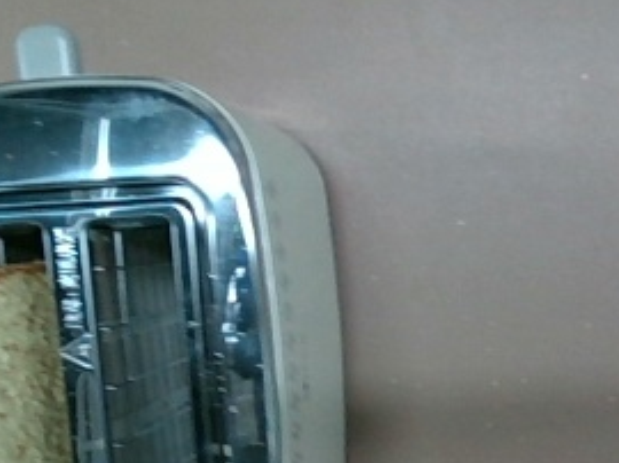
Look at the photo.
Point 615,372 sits 50 centimeters from the camera.
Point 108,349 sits 38 centimeters from the camera.
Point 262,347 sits 36 centimeters from the camera.
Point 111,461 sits 38 centimeters from the camera.
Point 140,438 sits 39 centimeters from the camera.
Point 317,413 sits 44 centimeters from the camera.
